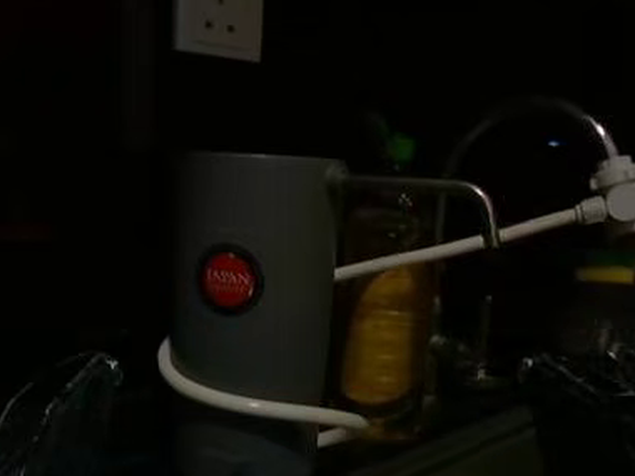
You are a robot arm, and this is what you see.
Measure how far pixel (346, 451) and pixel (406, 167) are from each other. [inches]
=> 9.4 inches
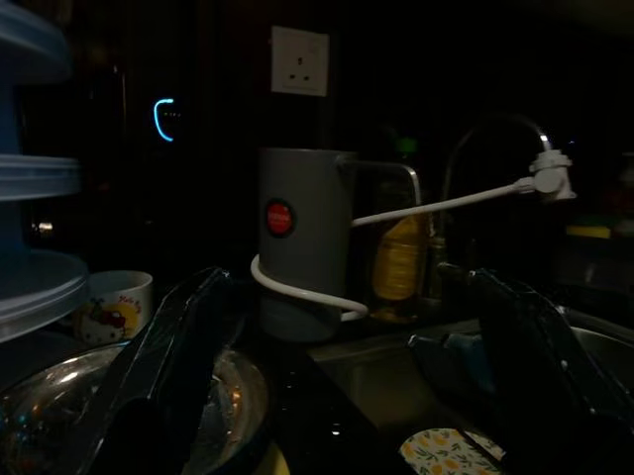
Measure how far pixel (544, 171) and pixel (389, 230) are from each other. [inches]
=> 8.2 inches
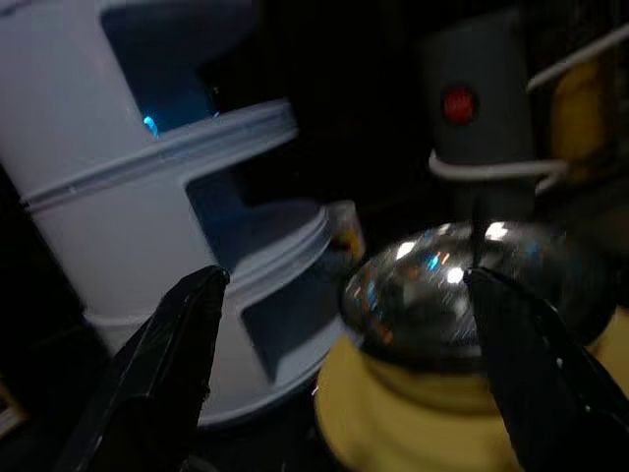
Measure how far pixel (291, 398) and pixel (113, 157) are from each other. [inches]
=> 8.9 inches
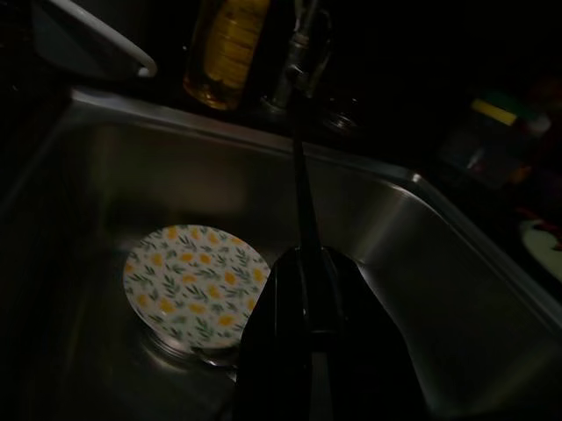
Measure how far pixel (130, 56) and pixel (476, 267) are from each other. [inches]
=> 18.4 inches
